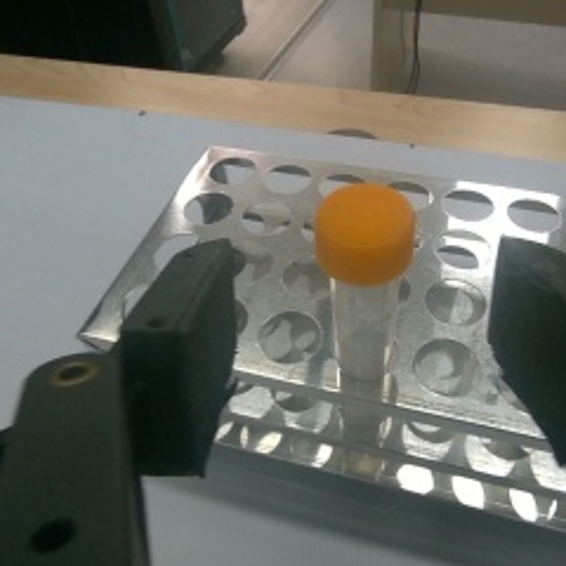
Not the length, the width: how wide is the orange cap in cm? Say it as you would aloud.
two centimetres
